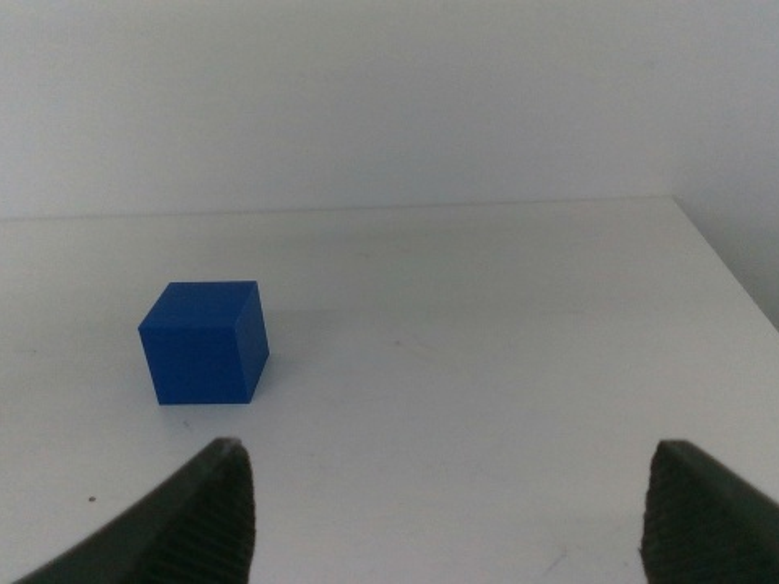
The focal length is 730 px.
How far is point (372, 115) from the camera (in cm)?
61.5
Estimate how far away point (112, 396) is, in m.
0.422
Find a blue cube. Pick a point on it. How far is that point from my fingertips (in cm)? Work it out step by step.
Where the fingertips would meet: at (453, 485), depth ≈ 11.9 cm
Blue cube: at (202, 330), depth ≈ 38.7 cm
Forward = object depth − fingertip depth = 38.7 − 11.9 = 26.8 cm
Right of the fingertips ≈ -11.8 cm
Down from the fingertips ≈ -1.1 cm
Distance = √(forward² + right² + down²) = √(26.8² + (-11.8)² + (-1.1)²) = 29.3 cm
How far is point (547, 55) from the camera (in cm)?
59.1
